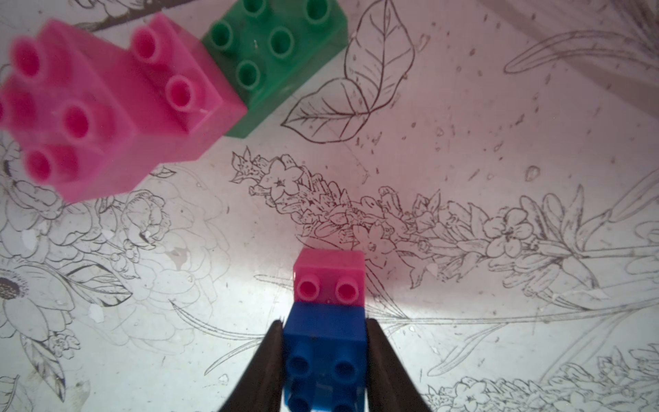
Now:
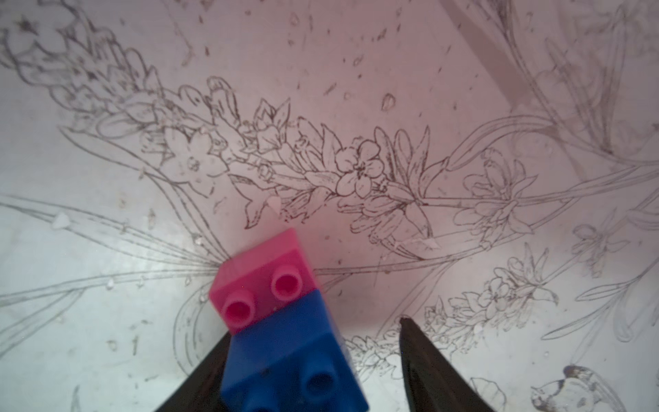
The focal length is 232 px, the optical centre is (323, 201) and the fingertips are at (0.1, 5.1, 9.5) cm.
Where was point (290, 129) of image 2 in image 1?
[442, 211]
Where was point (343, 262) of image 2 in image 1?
[497, 313]
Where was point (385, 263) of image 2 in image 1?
[543, 313]
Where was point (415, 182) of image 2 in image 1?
[571, 237]
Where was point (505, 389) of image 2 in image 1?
out of view
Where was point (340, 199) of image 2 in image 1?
[490, 261]
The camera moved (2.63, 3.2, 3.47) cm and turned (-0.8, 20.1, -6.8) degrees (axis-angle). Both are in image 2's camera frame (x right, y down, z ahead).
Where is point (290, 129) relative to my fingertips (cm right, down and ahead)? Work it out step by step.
Same point in image 1: (442, 211)
Lens distortion: small
Corrected for the turn = (442, 211) rotated by (0.8, -20.1, 6.8) degrees = (350, 215)
Disparity in y = 215 - 129 = 86 px
Pixels from centre = 215 - 201 = 14 px
Depth = (focal length * move down - pixels from centre * move ahead) / disparity = (232 * 3.2 - 14 * 3.47) / 86 = (742.4 - 48.58) / 86 = 693.82 / 86 = 8.1 cm
Right of the camera: about -1.1 cm
Down from the camera: about -2.3 cm
From the fingertips = (right, down, depth) - fingertips = (-1.1, -2.3, 8.1) - (0.1, 5.1, 9.5) = (-1.2, -7.4, -1.4) cm
Would the fingertips close on that exact spot? no
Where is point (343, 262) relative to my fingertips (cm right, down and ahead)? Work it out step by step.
Same point in image 1: (497, 313)
Lens distortion: small, but non-square pixels can throw off triangulation
Depth by eye: about 10.1 cm
Right of the camera: about 0.8 cm
Down from the camera: about 2.5 cm
From the fingertips = (right, down, depth) - fingertips = (0.8, 2.5, 10.1) - (0.1, 5.1, 9.5) = (0.7, -2.6, 0.6) cm
Would the fingertips close on that exact spot? no
